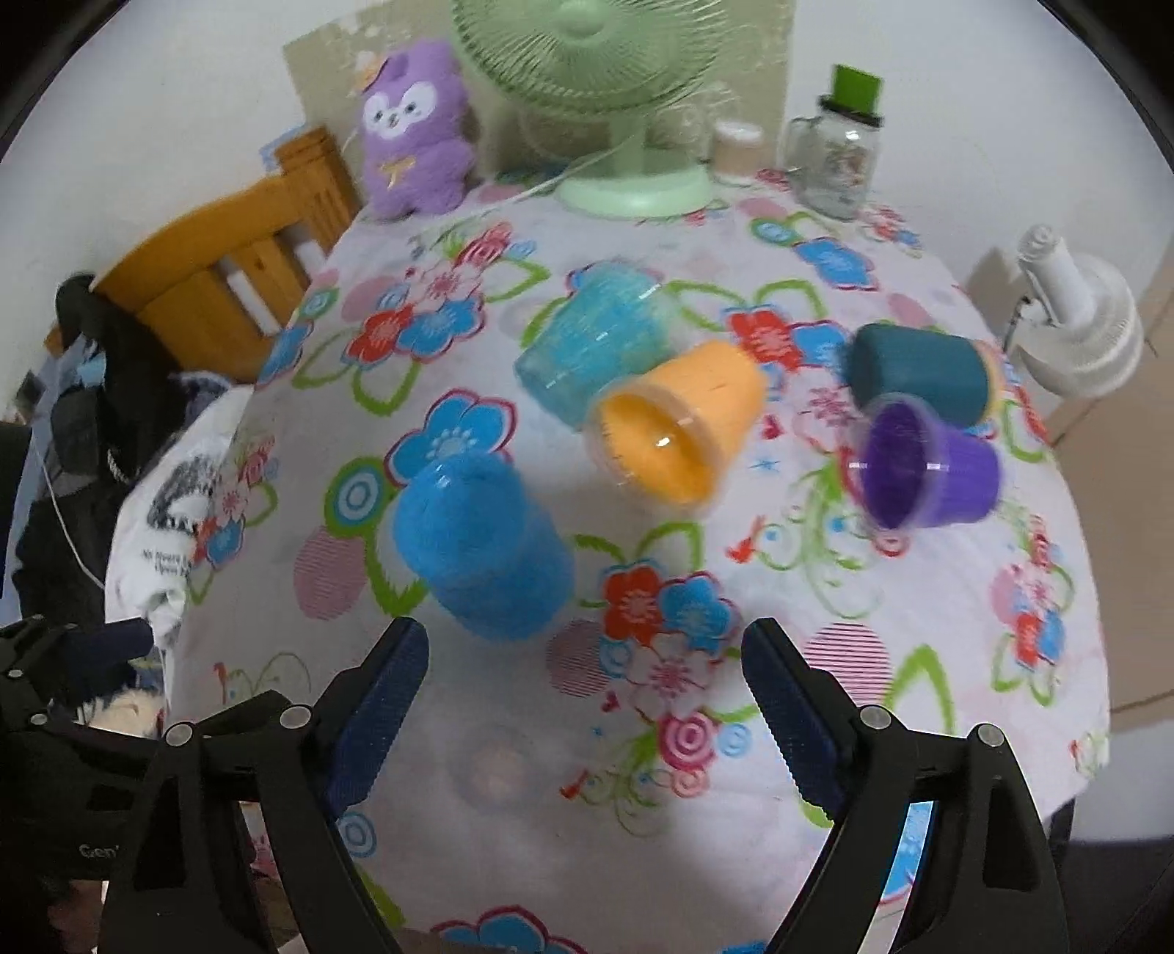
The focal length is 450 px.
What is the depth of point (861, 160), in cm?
29.7
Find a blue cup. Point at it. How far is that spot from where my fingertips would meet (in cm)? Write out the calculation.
Where the fingertips would meet: at (587, 627), depth ≈ 12.9 cm
Blue cup: at (486, 548), depth ≈ 15.1 cm
Forward = object depth − fingertip depth = 15.1 − 12.9 = 2.2 cm
Right of the fingertips ≈ -3.4 cm
Down from the fingertips ≈ -2.1 cm
Distance = √(forward² + right² + down²) = √(2.2² + (-3.4)² + (-2.1)²) = 4.6 cm
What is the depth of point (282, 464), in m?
0.28
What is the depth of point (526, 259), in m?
0.35
